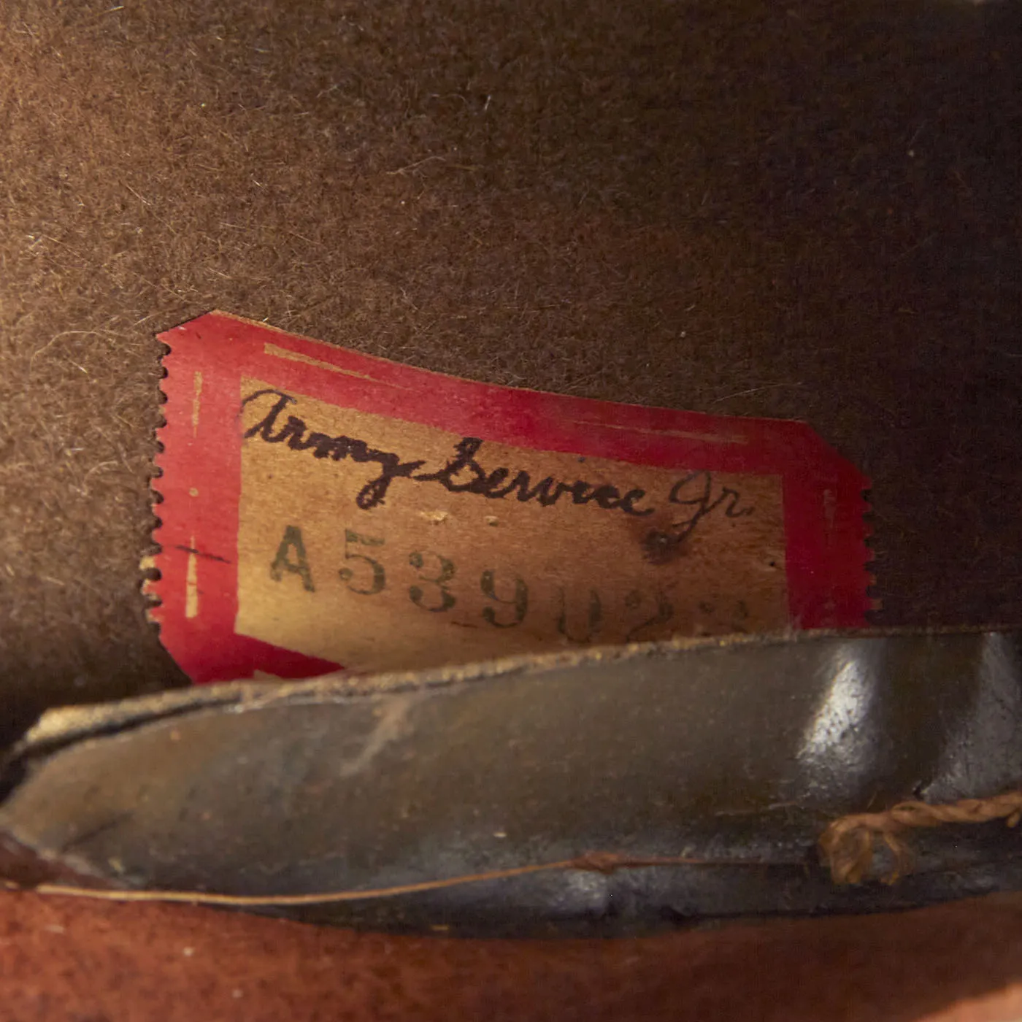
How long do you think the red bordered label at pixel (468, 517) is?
2.1 inches
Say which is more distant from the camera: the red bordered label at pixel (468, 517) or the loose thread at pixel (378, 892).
the red bordered label
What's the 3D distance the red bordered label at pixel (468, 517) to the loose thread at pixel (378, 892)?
1.4 inches
